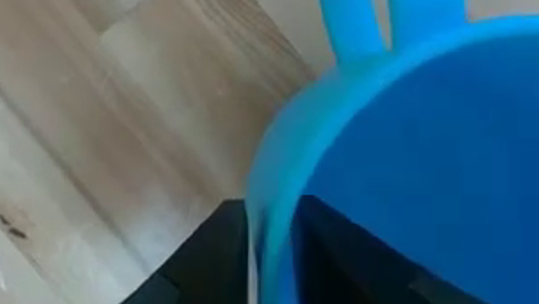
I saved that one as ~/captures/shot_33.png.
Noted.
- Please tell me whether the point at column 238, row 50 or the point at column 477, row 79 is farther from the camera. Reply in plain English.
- Ranking the point at column 238, row 50 and the point at column 477, row 79 by depth, the farther comes out as the point at column 238, row 50.
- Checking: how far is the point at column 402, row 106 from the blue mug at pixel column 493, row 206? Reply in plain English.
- Taking depth into account, the point at column 402, row 106 and the blue mug at pixel column 493, row 206 are 0.037 m apart.
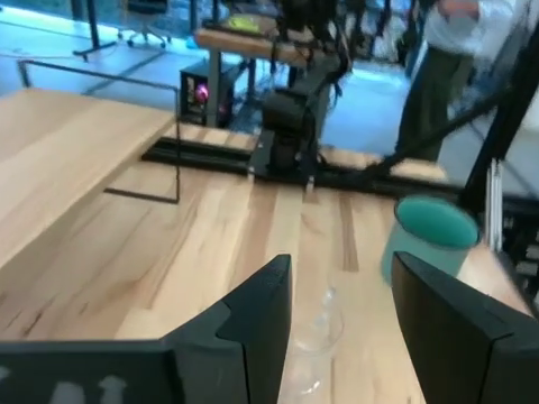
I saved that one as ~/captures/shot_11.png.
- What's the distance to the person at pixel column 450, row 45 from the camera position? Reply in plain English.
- The camera's distance to the person at pixel column 450, row 45 comes out to 1.755 m.
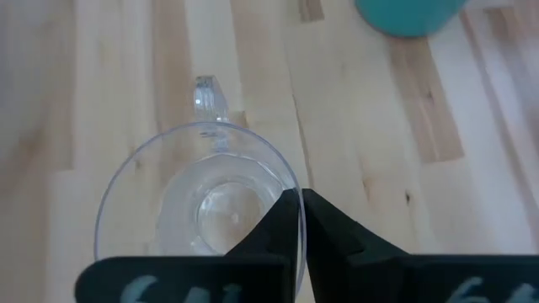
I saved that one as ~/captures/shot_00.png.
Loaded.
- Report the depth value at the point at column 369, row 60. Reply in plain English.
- The range from the camera to the point at column 369, row 60 is 0.247 m.
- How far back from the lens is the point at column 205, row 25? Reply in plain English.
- The point at column 205, row 25 sits 0.261 m from the camera.
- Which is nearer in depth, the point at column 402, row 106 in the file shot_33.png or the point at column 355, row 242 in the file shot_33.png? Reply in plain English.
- The point at column 402, row 106 in the file shot_33.png and the point at column 355, row 242 in the file shot_33.png differ in depth, and the closer of them is the point at column 355, row 242 in the file shot_33.png.
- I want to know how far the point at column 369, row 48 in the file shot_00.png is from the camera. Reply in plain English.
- The z-distance from the camera to the point at column 369, row 48 in the file shot_00.png is 0.250 m.
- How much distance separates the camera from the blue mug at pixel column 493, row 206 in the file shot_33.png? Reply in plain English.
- Relative to the camera, the blue mug at pixel column 493, row 206 in the file shot_33.png sits at a depth of 0.161 m.
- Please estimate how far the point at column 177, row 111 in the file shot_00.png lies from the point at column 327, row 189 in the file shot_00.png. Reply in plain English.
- The estimated distance from the point at column 327, row 189 in the file shot_00.png to the point at column 177, row 111 in the file shot_00.png is 0.148 m.
